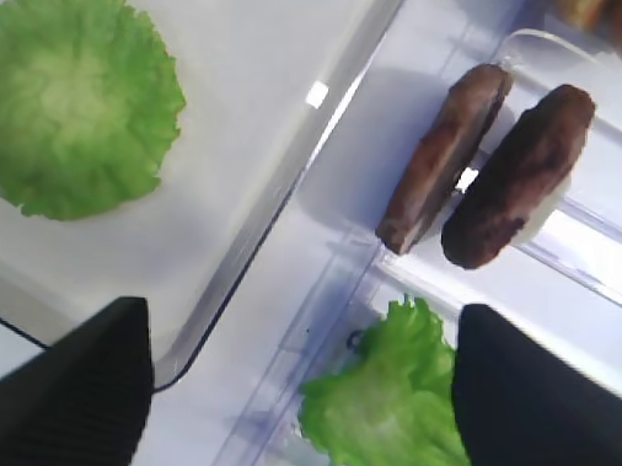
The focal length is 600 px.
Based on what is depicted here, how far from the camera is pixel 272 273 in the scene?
1.051 ft

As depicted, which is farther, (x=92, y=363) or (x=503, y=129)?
(x=503, y=129)

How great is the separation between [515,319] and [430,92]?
0.414 feet

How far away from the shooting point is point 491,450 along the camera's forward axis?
104 mm

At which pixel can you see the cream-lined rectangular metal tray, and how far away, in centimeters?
(285,166), 31.2 centimeters

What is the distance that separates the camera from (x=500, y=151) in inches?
10.04

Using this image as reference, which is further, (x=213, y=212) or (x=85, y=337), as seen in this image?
(x=213, y=212)

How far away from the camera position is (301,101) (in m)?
0.309

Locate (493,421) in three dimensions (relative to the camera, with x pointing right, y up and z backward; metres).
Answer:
(0.030, -0.031, -0.102)

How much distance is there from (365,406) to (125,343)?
0.179m

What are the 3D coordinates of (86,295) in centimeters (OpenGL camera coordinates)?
(-11.9, -3.3, -32.2)

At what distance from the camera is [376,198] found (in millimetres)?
315

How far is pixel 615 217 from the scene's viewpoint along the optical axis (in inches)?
12.27

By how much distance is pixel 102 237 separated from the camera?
31.9cm

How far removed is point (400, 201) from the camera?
23.2 cm

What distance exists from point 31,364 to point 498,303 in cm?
26.7

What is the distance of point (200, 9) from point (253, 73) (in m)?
0.043
